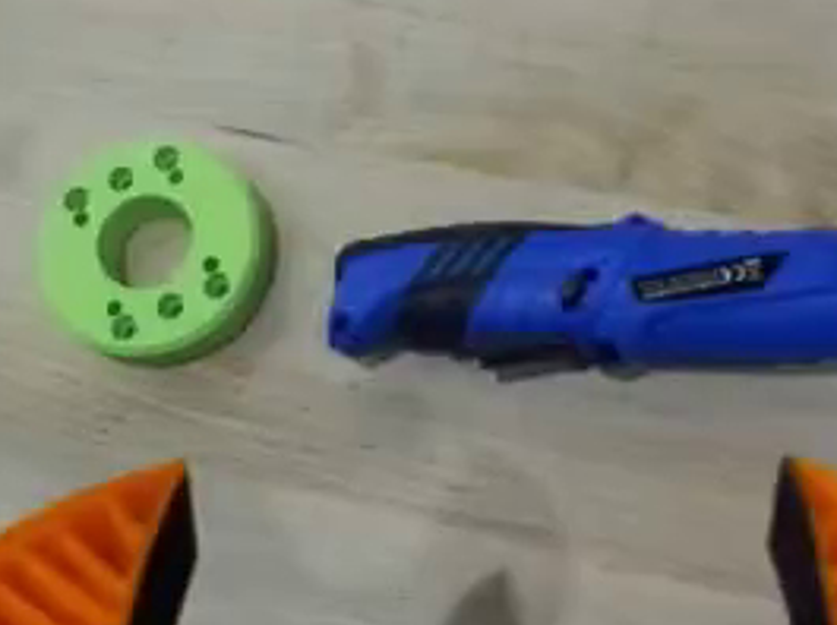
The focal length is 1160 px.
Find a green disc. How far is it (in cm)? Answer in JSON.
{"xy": [159, 323], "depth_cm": 43.1}
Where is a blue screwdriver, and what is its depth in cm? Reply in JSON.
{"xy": [636, 291], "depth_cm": 38.7}
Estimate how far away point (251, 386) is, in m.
0.443
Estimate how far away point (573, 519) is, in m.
0.416
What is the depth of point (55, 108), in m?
0.481
